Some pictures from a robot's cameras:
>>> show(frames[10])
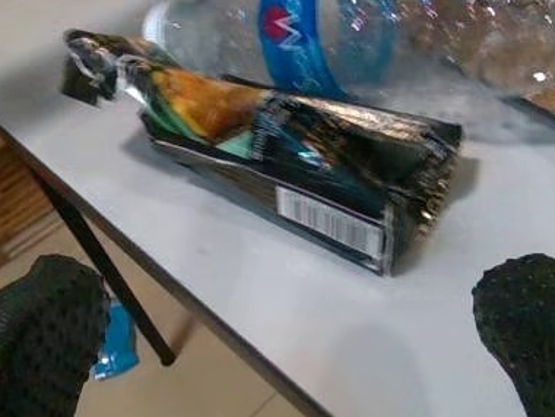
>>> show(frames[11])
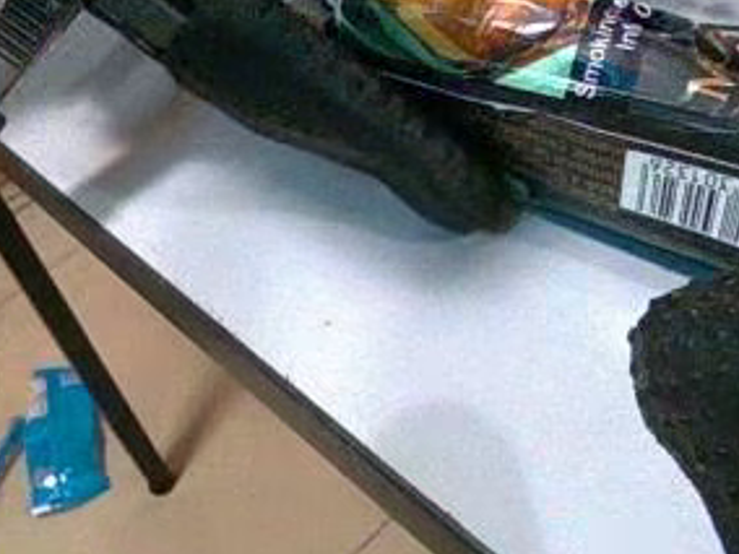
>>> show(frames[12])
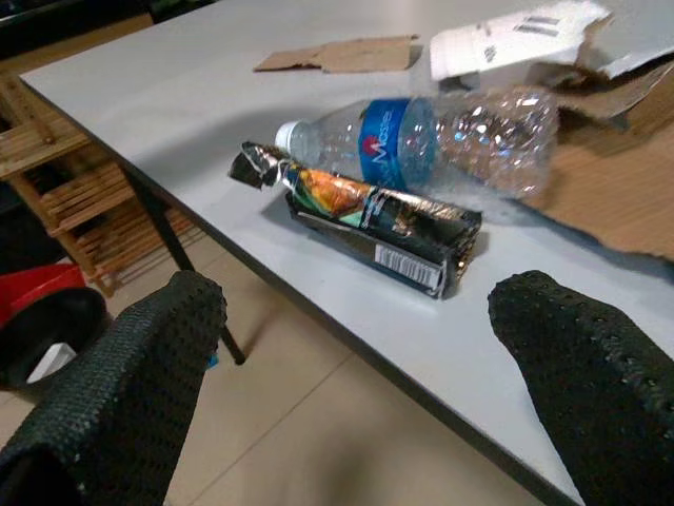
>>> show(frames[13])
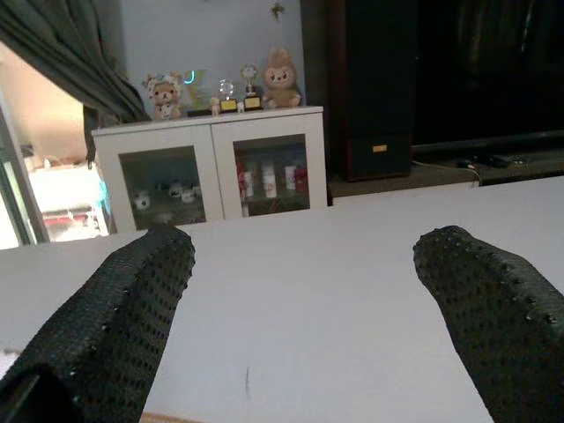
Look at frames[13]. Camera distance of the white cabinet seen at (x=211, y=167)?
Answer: ~1.072 metres
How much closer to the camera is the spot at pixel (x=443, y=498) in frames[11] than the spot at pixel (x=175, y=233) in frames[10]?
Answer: 0.041 metres
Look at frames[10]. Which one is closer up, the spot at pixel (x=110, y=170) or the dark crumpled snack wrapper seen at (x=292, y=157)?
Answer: the dark crumpled snack wrapper seen at (x=292, y=157)
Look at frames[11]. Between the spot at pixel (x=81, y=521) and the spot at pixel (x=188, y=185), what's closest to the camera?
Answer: the spot at pixel (x=188, y=185)
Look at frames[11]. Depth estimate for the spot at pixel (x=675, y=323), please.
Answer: ~0.097 metres
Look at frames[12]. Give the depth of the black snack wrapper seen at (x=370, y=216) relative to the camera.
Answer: ~0.191 metres
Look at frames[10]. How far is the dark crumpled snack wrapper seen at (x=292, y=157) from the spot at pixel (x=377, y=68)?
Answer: ~0.047 metres
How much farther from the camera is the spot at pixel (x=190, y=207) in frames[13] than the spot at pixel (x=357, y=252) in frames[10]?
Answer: 0.988 metres
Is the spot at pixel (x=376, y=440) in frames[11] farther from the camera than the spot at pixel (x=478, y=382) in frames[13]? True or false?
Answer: true
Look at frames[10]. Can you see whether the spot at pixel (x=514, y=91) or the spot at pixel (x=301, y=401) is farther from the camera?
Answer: the spot at pixel (x=514, y=91)
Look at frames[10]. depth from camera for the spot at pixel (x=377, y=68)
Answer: ~0.184 metres
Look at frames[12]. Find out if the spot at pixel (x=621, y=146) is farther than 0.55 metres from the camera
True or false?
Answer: false
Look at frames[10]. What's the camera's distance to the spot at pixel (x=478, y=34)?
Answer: ~0.167 metres
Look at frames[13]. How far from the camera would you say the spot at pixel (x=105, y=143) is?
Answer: ~1.016 metres
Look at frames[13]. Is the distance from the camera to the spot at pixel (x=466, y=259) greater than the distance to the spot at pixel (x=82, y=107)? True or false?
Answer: false
